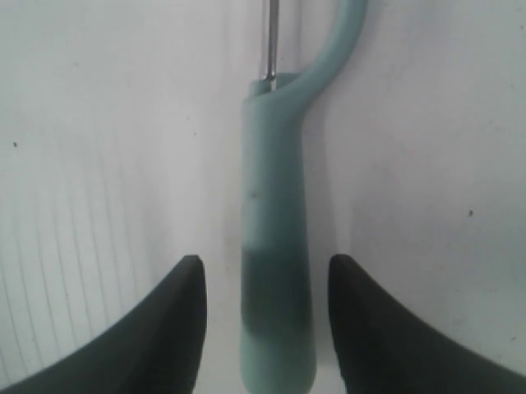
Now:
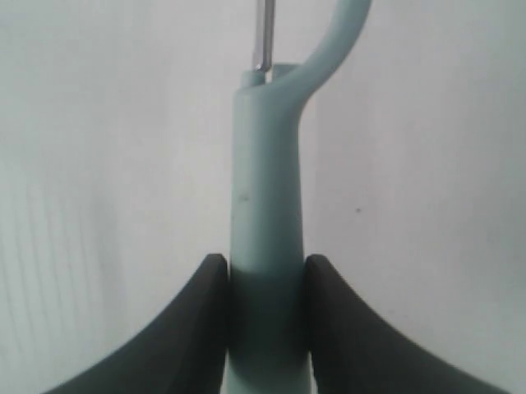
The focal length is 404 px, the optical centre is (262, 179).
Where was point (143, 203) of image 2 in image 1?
[202, 206]
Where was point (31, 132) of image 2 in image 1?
[65, 122]
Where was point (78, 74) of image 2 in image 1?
[117, 45]
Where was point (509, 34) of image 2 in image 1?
out of view
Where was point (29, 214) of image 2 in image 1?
[69, 221]
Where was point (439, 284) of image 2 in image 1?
out of view
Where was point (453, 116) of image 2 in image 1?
out of view
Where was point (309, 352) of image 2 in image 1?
on the gripper
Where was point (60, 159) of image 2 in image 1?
[101, 155]
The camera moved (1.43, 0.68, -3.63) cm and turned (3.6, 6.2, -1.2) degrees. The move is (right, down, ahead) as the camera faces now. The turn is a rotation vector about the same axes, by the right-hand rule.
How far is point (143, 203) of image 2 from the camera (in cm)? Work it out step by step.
Match in image 1: (202, 206)
Lens distortion: small
Without the rotation = (202, 206) rotated by (-3.6, -6.2, 1.2) degrees = (155, 231)
Shift in y = 231 − 203 = 28 px
Pixels from centre = 231 − 179 = 52 px
Depth = (focal length × move down − pixels from centre × move ahead) ÷ shift = (404 × 0.68 − 52 × (-3.63)) ÷ 28 = (274.72 − (-188.76)) ÷ 28 = 463.48 ÷ 28 = 16.6 cm
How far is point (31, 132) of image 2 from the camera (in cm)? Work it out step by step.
Match in image 1: (65, 122)
Lens distortion: small
Without the rotation = (65, 122) rotated by (-3.6, -6.2, 1.2) degrees = (10, 140)
Shift in x = 10 − 31 = -21 px
Pixels from centre = 10 − 262 = -252 px
Depth = (focal length × move right − pixels from centre × move ahead) ÷ shift = (404 × 1.43 − (-252) × (-3.63)) ÷ (-21) = (577.72 − 914.76) ÷ (-21) = -337.04 ÷ (-21) = 16.0 cm
